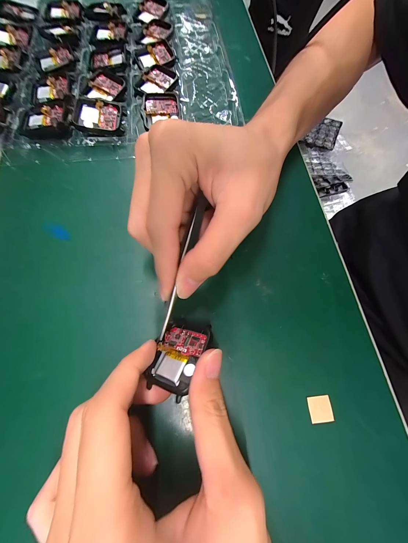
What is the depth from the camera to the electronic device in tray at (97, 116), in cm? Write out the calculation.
Opposite edges: (75, 113), (121, 118)
Physical span across the line of sight ≈ 4.6 cm
Apparent span = √((121 − 75)² + (118 − 113)²) = 46 px
Focal length ≈ 210 px
Depth = focal length × physical span ÷ apparent span = 210 × 4.6 ÷ 46 = 21.0 cm
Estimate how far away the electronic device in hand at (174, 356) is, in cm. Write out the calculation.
Opposite edges: (186, 320), (149, 389)
Physical span across the line of sight ≈ 5.2 cm
Apparent span = √((186 − 149)² + (389 − 320)²) = 78 px
Depth = focal length × physical span ÷ apparent span = 210 × 5.2 ÷ 78 = 14.0 cm
